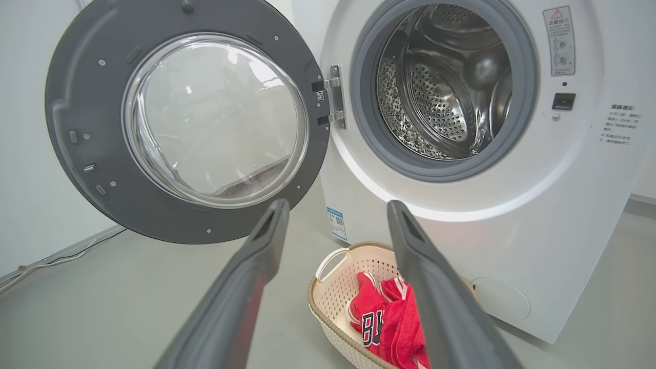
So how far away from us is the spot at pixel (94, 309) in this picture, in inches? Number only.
28.5
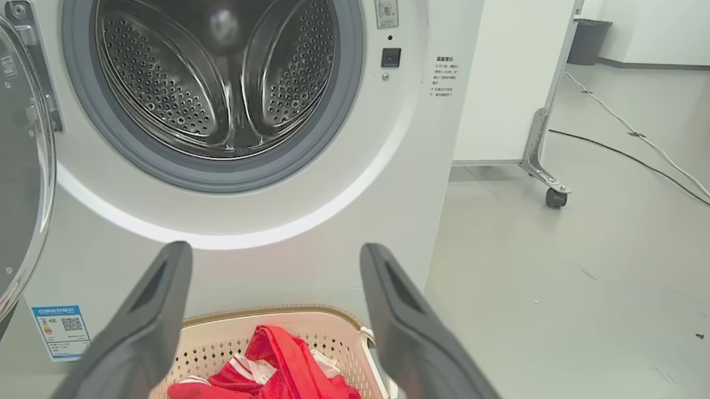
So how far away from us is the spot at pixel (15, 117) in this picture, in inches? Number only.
11.0
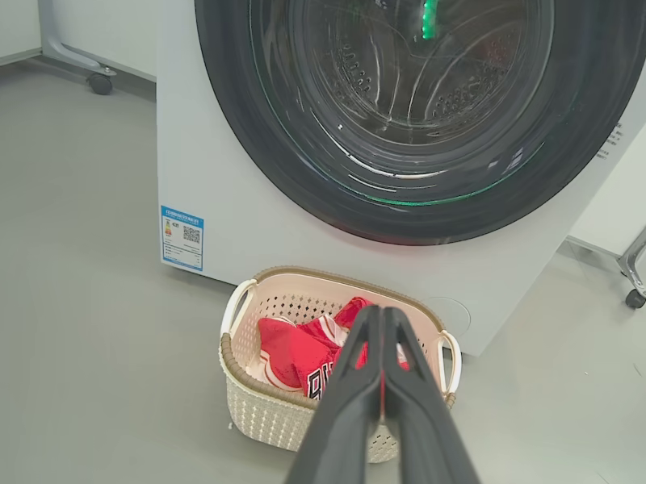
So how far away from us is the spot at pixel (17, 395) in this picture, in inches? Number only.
18.5
